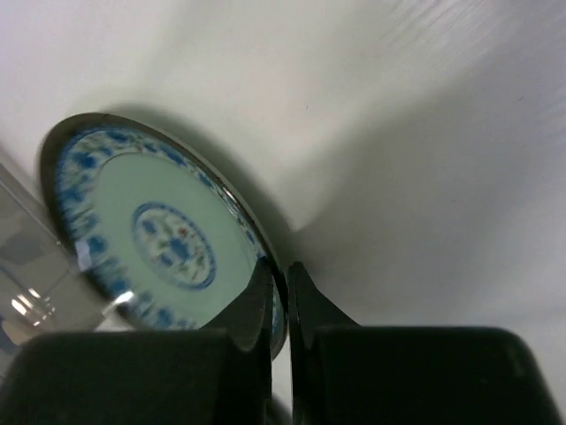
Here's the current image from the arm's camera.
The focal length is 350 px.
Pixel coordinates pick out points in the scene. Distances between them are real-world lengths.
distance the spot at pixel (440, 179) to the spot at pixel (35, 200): 0.250 m
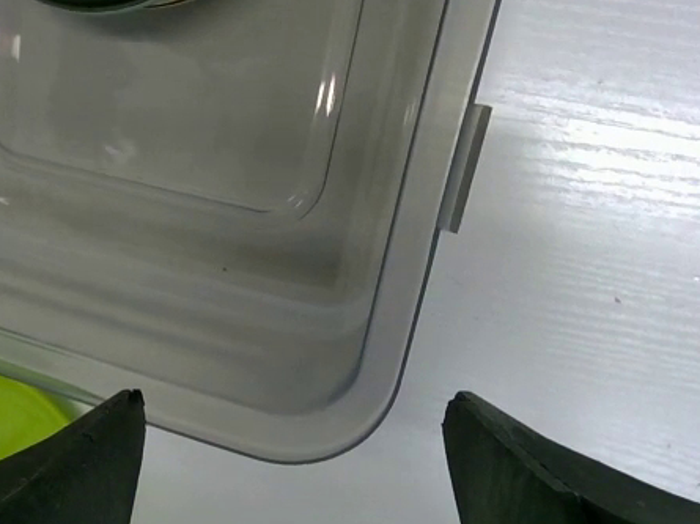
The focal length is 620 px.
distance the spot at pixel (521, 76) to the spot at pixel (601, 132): 0.038 m
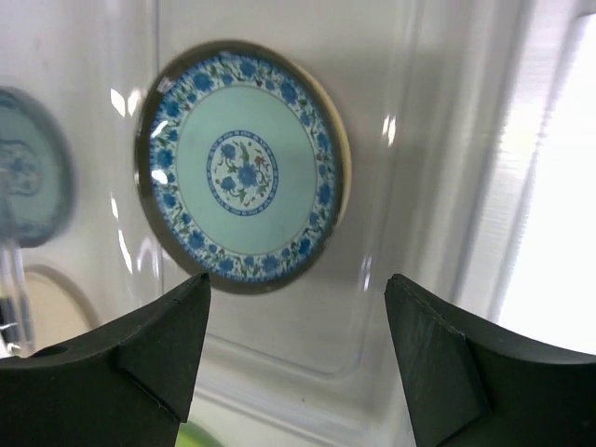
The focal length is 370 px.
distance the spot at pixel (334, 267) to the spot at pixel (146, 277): 0.180 m
